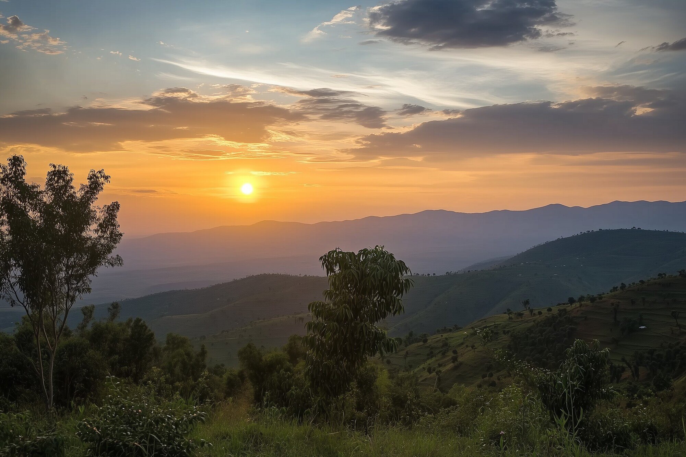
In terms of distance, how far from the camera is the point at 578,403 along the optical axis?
812 cm

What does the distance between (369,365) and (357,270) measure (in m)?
18.9

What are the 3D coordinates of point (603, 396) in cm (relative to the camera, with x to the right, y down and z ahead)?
(508, 327, 818)

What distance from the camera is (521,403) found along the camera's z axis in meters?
9.13

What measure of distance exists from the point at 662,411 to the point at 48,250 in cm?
2657

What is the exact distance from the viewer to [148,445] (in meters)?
5.01

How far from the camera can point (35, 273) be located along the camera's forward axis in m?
14.8

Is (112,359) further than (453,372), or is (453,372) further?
(453,372)

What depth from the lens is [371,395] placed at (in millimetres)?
25031

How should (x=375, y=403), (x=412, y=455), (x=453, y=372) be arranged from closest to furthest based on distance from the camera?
(x=412, y=455) → (x=375, y=403) → (x=453, y=372)

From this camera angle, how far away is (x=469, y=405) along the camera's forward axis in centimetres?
2089

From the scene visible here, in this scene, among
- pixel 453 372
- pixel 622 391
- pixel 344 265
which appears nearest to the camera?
pixel 344 265

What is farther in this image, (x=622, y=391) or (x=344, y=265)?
(x=622, y=391)

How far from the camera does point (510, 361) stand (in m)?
9.38

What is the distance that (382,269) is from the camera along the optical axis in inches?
373

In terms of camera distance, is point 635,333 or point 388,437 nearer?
point 388,437

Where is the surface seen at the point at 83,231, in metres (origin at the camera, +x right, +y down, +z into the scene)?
(-10.13, 0.11, 16.33)

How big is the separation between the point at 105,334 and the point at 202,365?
422 inches

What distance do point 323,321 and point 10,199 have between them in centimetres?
1244

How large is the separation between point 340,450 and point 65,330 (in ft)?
98.0

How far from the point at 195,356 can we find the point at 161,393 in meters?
21.7

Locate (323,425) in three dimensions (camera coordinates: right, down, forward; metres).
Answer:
(-0.36, 3.63, 7.71)

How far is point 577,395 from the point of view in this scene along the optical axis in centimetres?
802
